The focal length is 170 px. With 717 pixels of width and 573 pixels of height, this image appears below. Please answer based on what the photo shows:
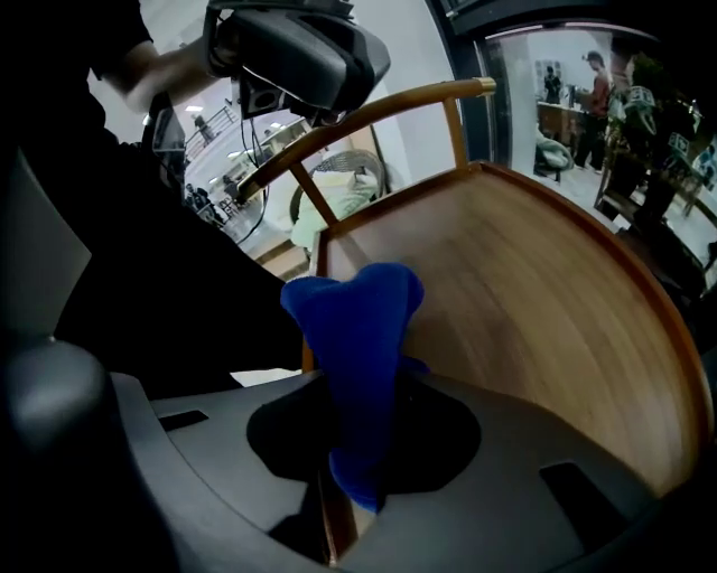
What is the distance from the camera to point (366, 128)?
2.242 feet

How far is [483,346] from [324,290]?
4.27 inches

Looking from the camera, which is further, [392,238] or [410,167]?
[410,167]

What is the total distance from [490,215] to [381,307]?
166 mm

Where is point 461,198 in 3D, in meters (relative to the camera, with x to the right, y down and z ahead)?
(0.121, -0.112, 0.187)

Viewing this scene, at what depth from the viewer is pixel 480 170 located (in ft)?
0.669

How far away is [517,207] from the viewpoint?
0.142 meters

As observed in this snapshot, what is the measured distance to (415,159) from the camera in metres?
0.513

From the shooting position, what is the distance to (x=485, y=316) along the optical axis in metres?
0.106

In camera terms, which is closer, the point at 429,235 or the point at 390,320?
the point at 390,320

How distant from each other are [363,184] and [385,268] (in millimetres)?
806

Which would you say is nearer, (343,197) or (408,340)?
(408,340)

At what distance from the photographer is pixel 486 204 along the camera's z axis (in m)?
0.164

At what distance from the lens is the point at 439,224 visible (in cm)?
17.7

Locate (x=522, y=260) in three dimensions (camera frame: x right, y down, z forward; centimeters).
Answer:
(13.1, -2.1, 11.2)

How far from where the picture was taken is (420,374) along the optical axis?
0.279 feet

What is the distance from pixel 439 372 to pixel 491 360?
34 millimetres

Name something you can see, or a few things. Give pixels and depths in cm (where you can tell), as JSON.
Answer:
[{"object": "blue cloth", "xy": [356, 325], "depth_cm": 8.7}, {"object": "curved wooden chair rail", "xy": [360, 118]}]
